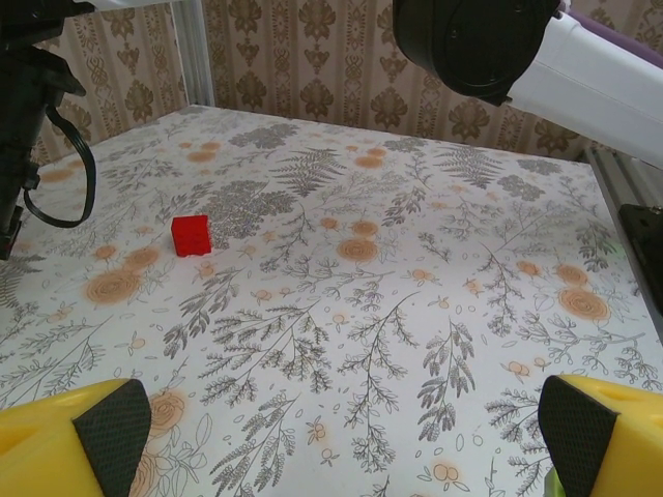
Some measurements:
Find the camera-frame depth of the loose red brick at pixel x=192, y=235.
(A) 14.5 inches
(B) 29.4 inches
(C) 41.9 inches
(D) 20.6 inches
A
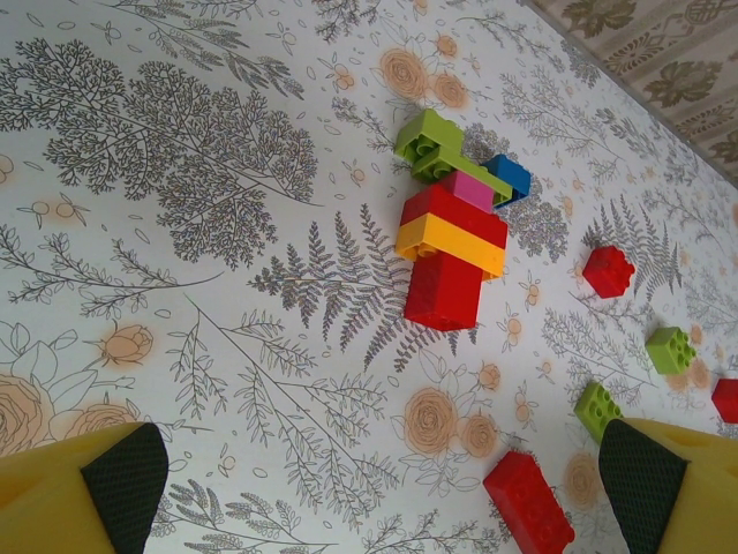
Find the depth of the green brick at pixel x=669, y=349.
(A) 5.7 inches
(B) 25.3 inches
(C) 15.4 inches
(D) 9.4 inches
C
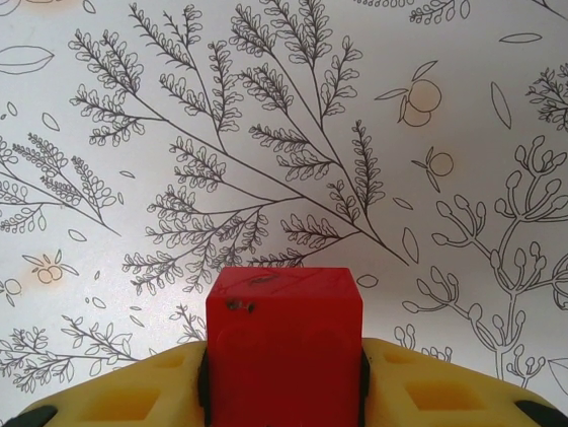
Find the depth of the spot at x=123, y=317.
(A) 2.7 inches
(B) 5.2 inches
B
